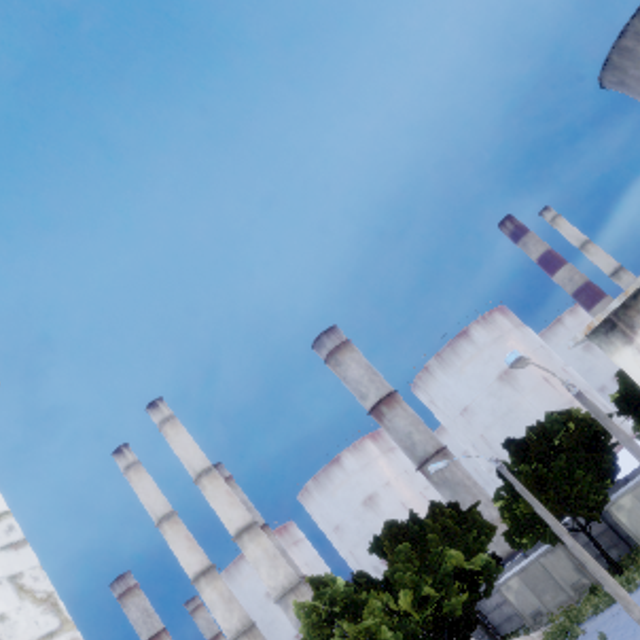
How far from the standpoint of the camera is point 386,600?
102ft

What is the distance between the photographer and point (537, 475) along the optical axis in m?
42.5

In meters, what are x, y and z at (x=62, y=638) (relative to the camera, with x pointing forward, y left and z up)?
(4.44, 1.80, -2.22)

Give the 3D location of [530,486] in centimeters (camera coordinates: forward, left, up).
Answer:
(4117, -1205, -996)

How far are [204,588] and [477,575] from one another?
111 ft

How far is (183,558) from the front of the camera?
60445 mm

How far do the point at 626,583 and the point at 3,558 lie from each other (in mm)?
40422

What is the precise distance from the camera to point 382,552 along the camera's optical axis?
39.1 metres

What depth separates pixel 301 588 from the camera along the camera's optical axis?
5552cm

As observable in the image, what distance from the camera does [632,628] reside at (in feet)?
103

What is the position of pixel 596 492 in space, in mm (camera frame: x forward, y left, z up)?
(41822, -15977, -10402)

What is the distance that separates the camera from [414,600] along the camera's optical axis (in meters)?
31.6

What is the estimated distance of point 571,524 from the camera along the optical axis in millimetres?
46903

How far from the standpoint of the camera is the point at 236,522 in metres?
57.4
